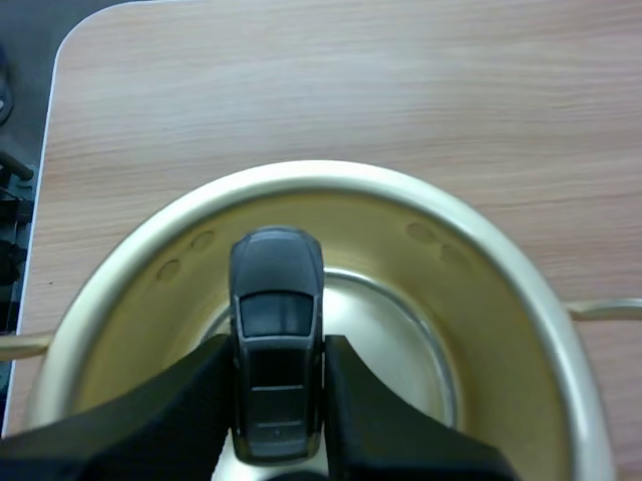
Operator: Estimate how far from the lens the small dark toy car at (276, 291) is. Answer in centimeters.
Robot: The depth is 10.3 cm.
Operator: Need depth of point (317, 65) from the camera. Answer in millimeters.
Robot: Looks like 235 mm.
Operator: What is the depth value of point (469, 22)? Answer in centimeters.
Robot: The camera is 24.8 cm from point (469, 22).
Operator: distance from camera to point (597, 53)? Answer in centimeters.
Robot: 24.2 cm, roughly.
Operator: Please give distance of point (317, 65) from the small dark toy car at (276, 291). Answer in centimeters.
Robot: They're about 18.0 cm apart.
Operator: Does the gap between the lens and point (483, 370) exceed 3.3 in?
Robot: yes
